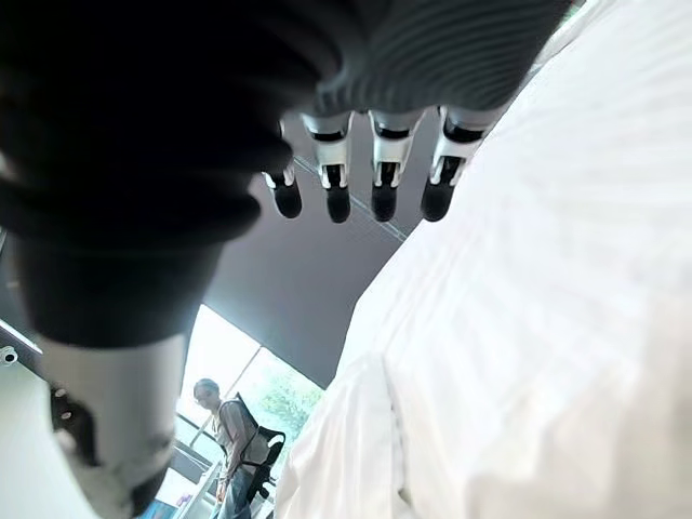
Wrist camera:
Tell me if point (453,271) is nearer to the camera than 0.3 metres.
No
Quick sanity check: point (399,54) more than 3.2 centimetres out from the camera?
Yes
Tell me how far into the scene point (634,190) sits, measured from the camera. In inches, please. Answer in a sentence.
Seen from the camera, point (634,190) lies at a depth of 10.5 inches.
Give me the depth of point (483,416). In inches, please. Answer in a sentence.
Measured from the camera, point (483,416) is 10.1 inches away.
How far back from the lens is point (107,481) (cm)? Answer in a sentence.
Along the camera's viewing axis, point (107,481) is 8.3 centimetres out.
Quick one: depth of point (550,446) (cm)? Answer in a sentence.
From where the picture was taken, point (550,446) is about 19.5 centimetres away.
